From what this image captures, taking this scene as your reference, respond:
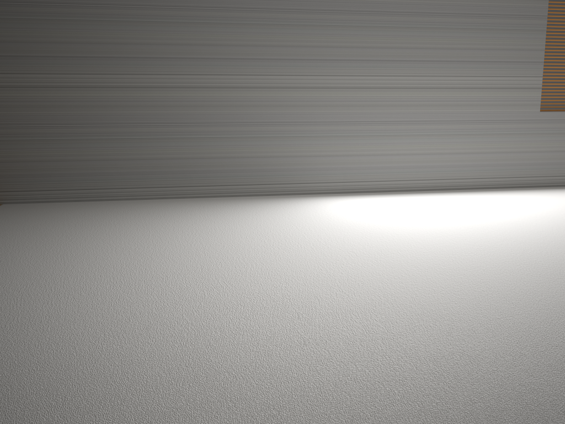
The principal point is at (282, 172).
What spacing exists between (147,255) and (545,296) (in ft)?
5.96

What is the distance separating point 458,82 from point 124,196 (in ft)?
9.40

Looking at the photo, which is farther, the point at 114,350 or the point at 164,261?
the point at 164,261

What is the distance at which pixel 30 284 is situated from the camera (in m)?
2.09

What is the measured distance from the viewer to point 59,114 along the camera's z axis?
11.9 ft

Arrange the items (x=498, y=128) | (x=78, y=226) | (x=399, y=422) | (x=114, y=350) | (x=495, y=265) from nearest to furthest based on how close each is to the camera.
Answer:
(x=399, y=422) < (x=114, y=350) < (x=495, y=265) < (x=78, y=226) < (x=498, y=128)

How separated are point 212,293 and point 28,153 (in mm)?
2390

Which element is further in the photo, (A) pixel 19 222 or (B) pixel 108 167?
(B) pixel 108 167

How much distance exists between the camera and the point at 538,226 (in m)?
3.03

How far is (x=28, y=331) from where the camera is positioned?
1.67 metres

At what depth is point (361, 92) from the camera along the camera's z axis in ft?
13.0

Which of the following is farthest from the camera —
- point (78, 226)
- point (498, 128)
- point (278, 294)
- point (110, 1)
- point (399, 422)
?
point (498, 128)

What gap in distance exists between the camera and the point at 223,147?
3.85 metres

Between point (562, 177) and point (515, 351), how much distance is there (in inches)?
132

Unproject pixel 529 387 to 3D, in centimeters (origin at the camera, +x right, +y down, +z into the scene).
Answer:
(68, 59, 134)

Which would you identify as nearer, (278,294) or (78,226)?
(278,294)

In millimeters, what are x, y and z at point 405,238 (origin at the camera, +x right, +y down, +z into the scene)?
(695, 372, 2761)

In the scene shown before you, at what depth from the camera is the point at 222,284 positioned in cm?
209

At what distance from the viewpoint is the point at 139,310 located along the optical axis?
6.02ft

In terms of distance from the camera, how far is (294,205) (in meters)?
3.61

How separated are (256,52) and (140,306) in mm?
2415

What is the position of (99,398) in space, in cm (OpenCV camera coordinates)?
(-49, 60, 130)

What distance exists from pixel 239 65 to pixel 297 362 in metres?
2.72
